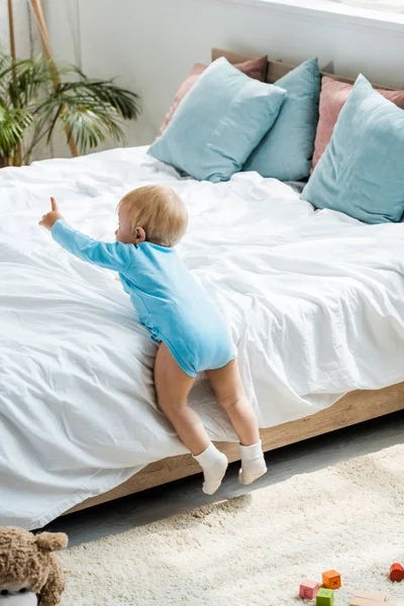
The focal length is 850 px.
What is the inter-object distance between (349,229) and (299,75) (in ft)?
2.72

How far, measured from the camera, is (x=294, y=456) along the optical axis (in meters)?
2.28

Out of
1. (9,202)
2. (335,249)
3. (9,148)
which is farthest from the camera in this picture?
(9,148)

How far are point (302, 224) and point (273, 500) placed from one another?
0.88 metres

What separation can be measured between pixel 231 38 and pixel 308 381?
202 centimetres

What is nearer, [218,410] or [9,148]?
[218,410]

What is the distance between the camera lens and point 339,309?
2.13 metres

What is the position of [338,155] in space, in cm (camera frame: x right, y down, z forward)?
(43, -47, 267)

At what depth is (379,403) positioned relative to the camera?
2338mm

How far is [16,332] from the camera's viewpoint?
1871mm

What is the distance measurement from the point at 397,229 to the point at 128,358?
38.8 inches

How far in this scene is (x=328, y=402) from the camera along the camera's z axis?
2158mm

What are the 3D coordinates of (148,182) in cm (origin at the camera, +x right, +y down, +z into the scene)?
(-19, -44, 308)

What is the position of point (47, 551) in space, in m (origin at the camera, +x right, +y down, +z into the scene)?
(-0.28, 0.44, 1.52)

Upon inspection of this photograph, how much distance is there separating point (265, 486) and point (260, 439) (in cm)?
16

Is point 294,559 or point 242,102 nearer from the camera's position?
point 294,559

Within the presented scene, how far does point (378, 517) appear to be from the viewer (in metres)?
1.98

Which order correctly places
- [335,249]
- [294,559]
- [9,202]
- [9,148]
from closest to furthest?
[294,559], [335,249], [9,202], [9,148]

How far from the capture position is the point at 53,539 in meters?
1.49

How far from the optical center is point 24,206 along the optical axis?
2746 mm

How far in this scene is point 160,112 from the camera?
4184 mm

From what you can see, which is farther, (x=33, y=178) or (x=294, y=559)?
(x=33, y=178)

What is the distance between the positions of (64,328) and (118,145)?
2848mm
